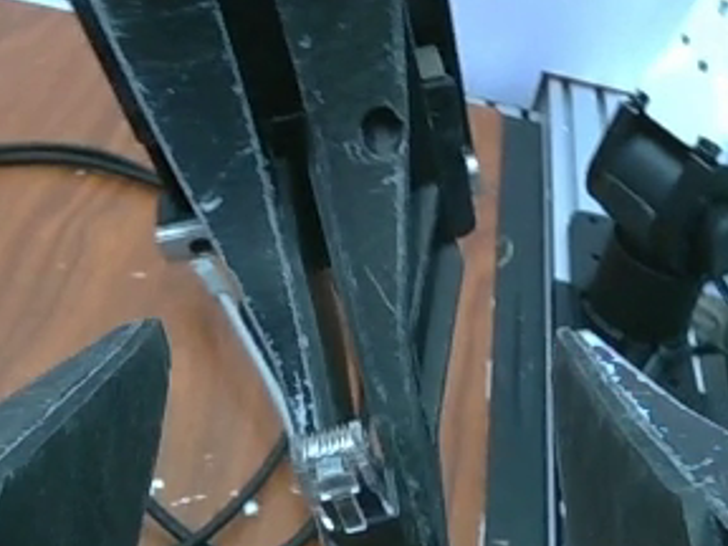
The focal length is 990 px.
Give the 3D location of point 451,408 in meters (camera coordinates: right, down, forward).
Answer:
(0.047, 0.071, 0.533)

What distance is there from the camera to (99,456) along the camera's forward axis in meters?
0.12

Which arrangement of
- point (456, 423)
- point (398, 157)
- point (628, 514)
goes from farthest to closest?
point (456, 423) > point (398, 157) > point (628, 514)

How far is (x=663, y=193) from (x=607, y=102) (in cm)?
33.9

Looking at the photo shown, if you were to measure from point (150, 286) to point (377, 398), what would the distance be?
39.7 cm

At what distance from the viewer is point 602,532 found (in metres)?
0.11

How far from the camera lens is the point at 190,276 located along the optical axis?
0.58 metres

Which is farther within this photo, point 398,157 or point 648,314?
point 648,314

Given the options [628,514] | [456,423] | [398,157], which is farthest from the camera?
[456,423]

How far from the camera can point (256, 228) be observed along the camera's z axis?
186mm

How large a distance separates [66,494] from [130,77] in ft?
0.31

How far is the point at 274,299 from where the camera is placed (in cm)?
18.6

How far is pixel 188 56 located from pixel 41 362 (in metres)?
0.37

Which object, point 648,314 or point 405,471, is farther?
point 648,314

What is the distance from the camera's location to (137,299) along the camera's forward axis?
0.55 meters

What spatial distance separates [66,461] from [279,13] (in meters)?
0.10

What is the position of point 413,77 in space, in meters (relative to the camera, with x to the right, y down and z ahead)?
(0.010, -0.040, 0.199)

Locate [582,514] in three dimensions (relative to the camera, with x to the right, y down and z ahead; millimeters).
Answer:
(27, 30, 124)

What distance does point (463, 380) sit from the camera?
549mm

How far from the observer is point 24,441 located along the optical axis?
0.10m

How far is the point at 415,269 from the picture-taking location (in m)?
0.20

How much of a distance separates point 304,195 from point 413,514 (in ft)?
0.20
